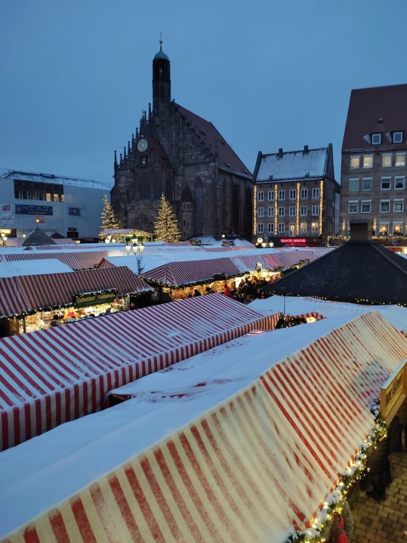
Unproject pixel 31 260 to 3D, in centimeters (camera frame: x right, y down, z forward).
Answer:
(-706, -45, 1577)

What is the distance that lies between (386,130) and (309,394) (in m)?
45.0

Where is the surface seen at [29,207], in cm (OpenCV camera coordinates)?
(-2863, -1062, 6341)

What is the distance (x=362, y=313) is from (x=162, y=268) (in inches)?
445

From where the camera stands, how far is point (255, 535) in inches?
125

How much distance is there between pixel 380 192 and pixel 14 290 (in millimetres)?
40743

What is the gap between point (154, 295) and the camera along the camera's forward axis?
61.3 ft

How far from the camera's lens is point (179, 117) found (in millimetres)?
61094

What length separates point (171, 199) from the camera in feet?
200

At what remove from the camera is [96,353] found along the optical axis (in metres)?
6.35

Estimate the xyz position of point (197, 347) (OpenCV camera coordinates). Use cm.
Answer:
(-12, 143, 726)

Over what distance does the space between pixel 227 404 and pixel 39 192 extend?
68922 mm

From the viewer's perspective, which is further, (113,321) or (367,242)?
(367,242)

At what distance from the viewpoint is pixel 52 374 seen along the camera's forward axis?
18.2ft

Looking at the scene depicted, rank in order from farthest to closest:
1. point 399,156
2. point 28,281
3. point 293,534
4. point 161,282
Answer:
point 399,156
point 161,282
point 28,281
point 293,534

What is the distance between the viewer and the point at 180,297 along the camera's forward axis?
18.5 metres

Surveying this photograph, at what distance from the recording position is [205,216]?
192 feet

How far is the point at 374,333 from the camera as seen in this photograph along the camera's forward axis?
767 cm

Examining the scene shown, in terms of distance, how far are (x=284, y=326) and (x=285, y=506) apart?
768 centimetres

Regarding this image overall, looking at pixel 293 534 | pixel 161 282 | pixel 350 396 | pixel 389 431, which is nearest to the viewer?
pixel 293 534

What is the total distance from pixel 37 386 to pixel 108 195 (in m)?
73.8

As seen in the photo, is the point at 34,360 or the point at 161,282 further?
the point at 161,282

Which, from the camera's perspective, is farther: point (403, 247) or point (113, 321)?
point (403, 247)
